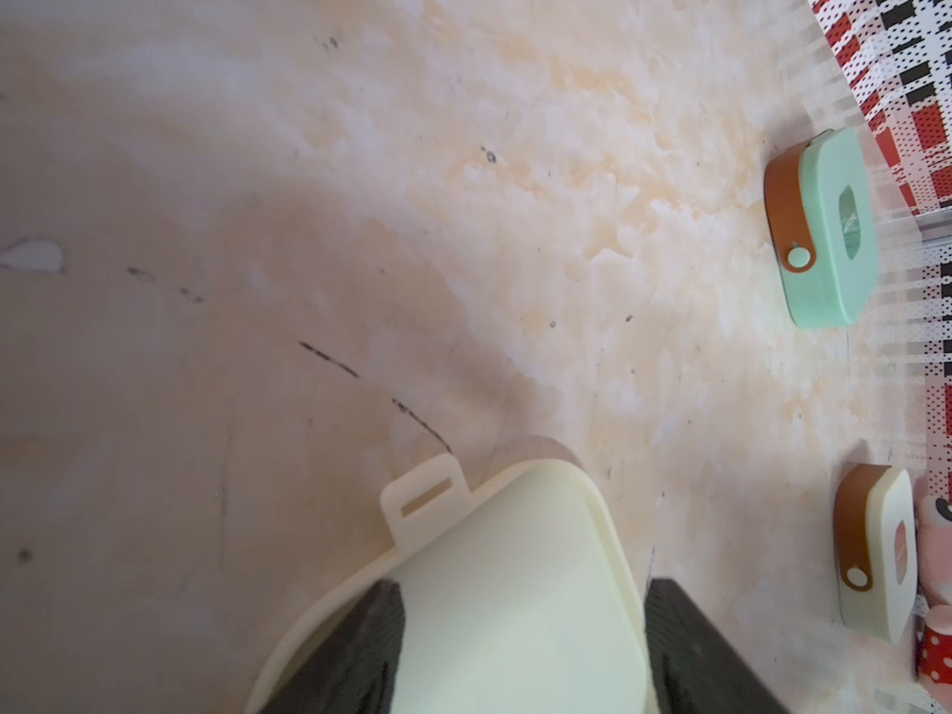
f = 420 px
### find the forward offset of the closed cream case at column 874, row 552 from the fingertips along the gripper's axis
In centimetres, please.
13.9

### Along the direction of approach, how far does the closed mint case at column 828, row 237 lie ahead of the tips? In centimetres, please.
17.7

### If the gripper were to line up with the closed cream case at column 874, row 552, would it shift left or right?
right

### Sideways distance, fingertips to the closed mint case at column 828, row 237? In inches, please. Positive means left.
-6.8

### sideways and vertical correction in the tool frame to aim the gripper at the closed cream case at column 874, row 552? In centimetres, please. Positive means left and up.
(-24.1, -14.7)

